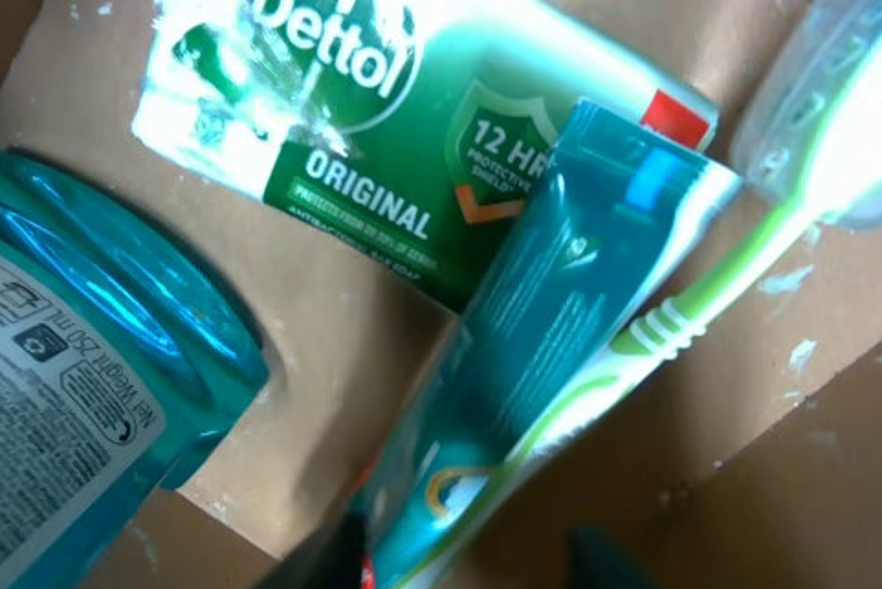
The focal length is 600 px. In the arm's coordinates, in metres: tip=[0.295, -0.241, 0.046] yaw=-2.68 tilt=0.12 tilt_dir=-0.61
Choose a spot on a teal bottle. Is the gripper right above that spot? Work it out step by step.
Teal bottle: at (70, 373)
Going straight down, the gripper lands at: (456, 536)
Offset right in the image: about -0.056 m
Offset up in the image: about 0.028 m
Image right, in the arm's axes = (cos(yaw), sin(yaw)) = (cos(-2.68), sin(-2.68)) = (-0.895, -0.445)
Image up, in the arm's axes = (-sin(yaw), cos(yaw)) = (0.445, -0.895)
Move = offset right * image right + offset up * image up = -0.056 * (-0.895, -0.445) + 0.028 * (0.445, -0.895) = (0.063, 0.000) m
Goal = tip + move = (0.295, -0.241) + (0.063, 0.000) = (0.358, -0.241) m
Length of the move = sqrt(0.063^2 + 0.000^2) = 0.063 m
Lined up (within 0.02 m)? 0.063 >= 0.02, so no
